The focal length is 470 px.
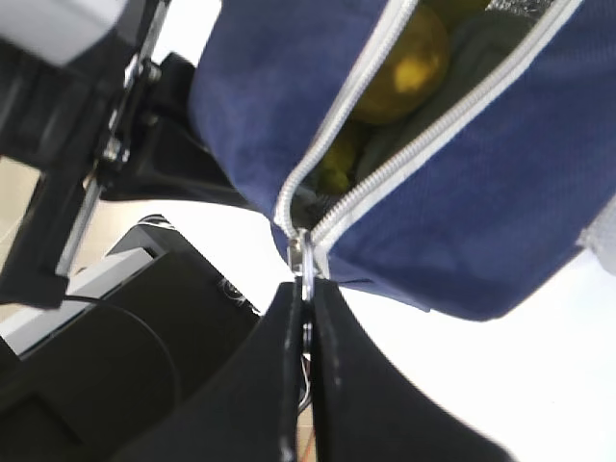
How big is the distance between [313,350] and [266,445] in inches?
1.89

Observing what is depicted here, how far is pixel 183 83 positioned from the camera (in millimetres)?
211

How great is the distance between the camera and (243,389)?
73 mm

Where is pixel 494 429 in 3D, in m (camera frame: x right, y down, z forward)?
(0.132, 0.156, 0.343)

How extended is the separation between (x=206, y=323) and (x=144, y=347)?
0.12 m

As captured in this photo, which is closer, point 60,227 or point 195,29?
point 60,227

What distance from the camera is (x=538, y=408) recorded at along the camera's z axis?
0.34m

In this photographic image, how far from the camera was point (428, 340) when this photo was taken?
35.0 cm

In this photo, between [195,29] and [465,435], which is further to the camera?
[195,29]

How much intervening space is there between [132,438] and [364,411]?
64.0 centimetres

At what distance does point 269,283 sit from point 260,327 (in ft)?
0.91

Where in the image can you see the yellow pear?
[404,67]

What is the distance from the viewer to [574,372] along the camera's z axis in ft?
1.09

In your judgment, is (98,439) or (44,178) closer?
(44,178)

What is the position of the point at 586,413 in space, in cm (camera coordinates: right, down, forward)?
(19.3, 14.0, 33.2)

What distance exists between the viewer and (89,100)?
17.5 centimetres

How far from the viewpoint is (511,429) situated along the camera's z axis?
0.34 metres

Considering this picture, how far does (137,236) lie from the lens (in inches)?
41.14

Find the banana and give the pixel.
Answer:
(332,159)
